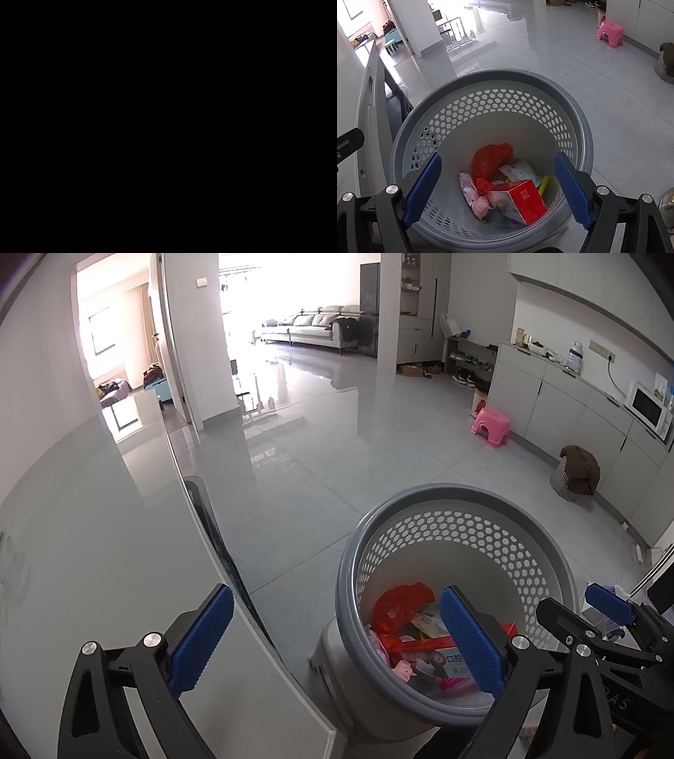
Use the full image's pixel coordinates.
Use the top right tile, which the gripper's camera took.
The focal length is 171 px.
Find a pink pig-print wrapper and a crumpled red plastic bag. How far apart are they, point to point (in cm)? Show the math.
Pink pig-print wrapper: at (476, 198), depth: about 34.7 cm
Crumpled red plastic bag: at (492, 158), depth: about 38.5 cm
Gap in the image plane: about 9.4 cm
Depth gap = 38.5 - 34.7 = 3.8 cm
Distance = sqrt(gap in the image plane^2 + depth gap^2) = sqrt(9.4^2 + 3.8^2) = 10.1 cm
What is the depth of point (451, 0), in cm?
494.7
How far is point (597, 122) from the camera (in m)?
0.98
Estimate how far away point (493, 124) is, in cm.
34.5
